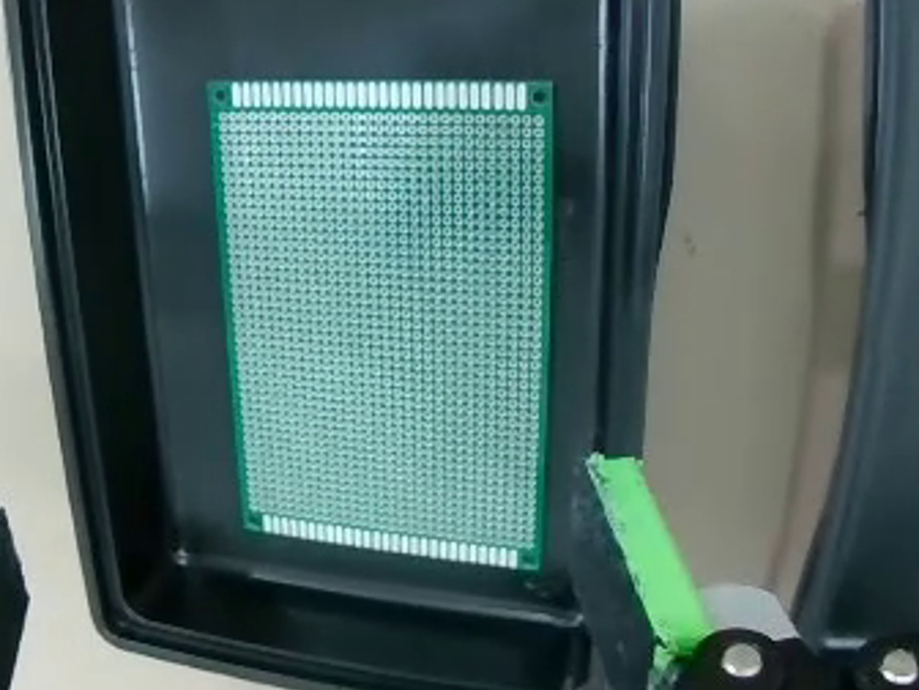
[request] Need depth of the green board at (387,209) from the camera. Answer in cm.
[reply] about 21.9 centimetres
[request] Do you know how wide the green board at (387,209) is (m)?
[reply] about 0.077 metres
